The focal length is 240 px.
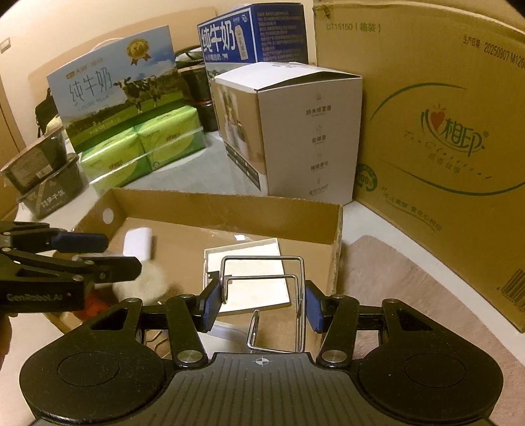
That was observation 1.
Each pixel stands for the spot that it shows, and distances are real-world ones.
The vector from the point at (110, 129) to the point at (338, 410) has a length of 55.7 cm.
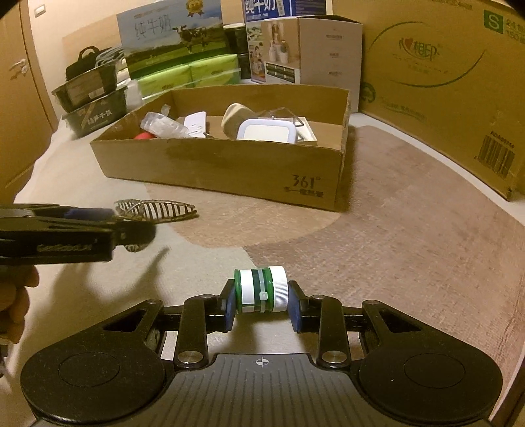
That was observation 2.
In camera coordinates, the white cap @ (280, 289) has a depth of 12.9 cm.
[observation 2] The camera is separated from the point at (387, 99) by 34.0 cm.
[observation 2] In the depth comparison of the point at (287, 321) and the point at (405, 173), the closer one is the point at (287, 321).
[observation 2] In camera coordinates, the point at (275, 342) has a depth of 14.9 cm.
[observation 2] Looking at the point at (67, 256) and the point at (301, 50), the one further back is the point at (301, 50).
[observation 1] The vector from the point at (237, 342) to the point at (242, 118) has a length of 19.8 cm.
